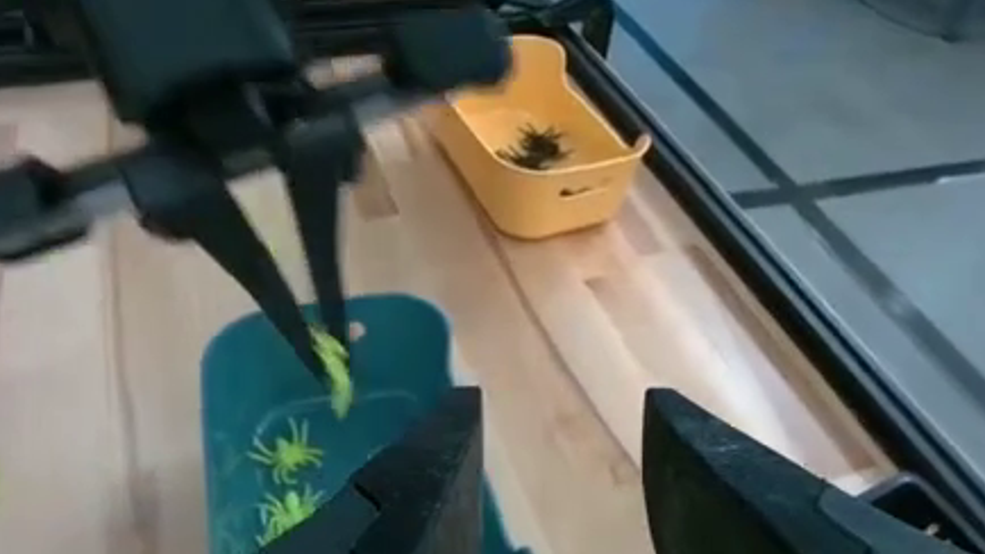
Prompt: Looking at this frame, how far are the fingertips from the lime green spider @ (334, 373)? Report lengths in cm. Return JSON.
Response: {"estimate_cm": 16.3}

